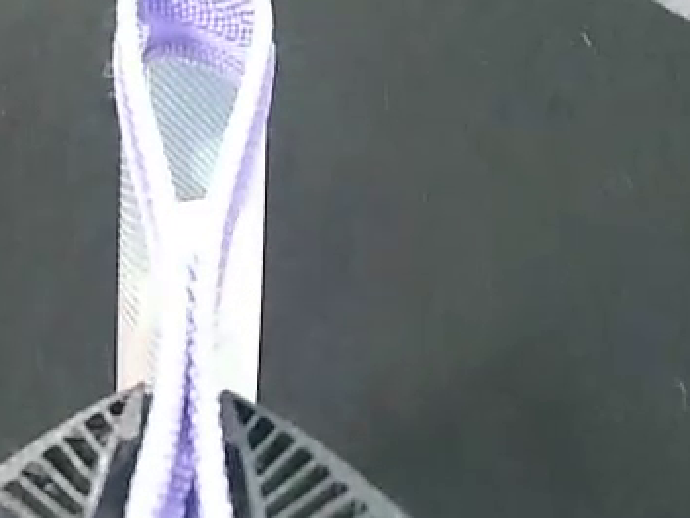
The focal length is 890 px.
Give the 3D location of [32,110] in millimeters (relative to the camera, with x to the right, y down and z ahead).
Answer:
(-145, -69, 396)

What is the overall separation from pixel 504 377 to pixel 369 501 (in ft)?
0.890

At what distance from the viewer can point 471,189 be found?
40.7 centimetres

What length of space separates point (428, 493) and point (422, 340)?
0.205 feet

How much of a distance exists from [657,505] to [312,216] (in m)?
0.177

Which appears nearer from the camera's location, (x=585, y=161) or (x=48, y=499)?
(x=48, y=499)

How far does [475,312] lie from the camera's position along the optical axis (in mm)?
381

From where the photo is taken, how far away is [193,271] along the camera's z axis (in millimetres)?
133

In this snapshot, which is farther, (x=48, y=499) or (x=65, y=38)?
(x=65, y=38)

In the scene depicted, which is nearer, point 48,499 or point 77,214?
point 48,499

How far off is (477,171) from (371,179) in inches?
1.90

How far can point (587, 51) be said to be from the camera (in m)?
0.448

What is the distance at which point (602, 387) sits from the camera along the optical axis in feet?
1.226

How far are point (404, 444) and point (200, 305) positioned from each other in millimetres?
235

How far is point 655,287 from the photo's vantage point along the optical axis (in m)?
0.397

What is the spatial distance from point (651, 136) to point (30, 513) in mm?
386

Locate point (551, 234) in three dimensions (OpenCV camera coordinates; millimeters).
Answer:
(90, -11, 402)

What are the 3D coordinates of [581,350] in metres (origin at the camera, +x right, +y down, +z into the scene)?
(0.096, 0.038, 0.380)

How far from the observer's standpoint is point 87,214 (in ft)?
1.237

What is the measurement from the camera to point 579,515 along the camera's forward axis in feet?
1.147

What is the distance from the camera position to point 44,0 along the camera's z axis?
42.3 cm
